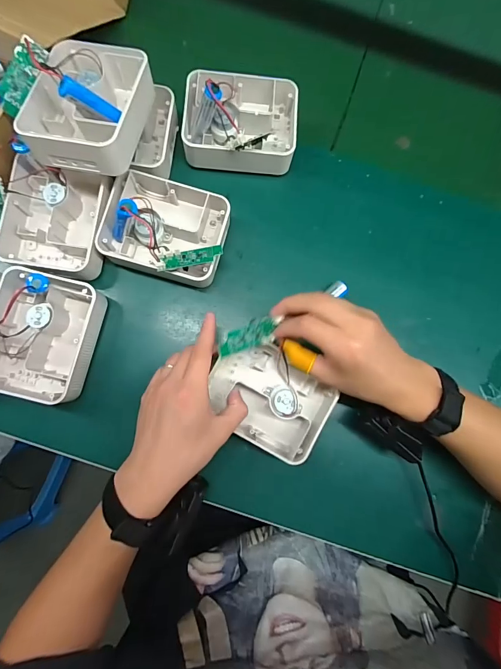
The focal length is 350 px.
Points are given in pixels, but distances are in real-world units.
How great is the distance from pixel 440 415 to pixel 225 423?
7.65 inches

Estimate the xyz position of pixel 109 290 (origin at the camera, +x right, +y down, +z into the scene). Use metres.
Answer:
(-0.165, -0.051, 0.413)

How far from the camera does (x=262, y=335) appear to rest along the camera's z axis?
34.1 centimetres

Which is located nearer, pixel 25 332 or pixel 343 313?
pixel 343 313

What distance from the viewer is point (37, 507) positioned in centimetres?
88.5

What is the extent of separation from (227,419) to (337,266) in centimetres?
22.7

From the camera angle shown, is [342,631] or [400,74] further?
[400,74]

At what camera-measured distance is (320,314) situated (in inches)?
12.02

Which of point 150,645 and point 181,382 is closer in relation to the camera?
point 181,382

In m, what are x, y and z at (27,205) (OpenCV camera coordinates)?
(-0.254, -0.147, 0.405)

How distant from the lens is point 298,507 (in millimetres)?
394

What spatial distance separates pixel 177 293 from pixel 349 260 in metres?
0.211

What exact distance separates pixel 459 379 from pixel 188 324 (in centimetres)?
32.6

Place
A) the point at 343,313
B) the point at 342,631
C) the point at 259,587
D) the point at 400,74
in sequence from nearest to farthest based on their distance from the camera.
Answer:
the point at 343,313
the point at 342,631
the point at 259,587
the point at 400,74

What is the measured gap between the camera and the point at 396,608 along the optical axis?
35.6cm

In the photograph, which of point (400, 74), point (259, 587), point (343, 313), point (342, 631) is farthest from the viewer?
point (400, 74)

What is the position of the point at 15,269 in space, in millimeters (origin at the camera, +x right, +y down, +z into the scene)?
(-246, -68, 371)

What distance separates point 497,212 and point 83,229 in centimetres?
50.9

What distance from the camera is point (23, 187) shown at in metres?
0.393

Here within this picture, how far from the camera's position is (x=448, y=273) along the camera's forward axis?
17.18 inches

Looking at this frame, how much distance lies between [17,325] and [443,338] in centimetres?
48.9

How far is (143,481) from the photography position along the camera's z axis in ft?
1.001

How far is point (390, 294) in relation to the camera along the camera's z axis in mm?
431
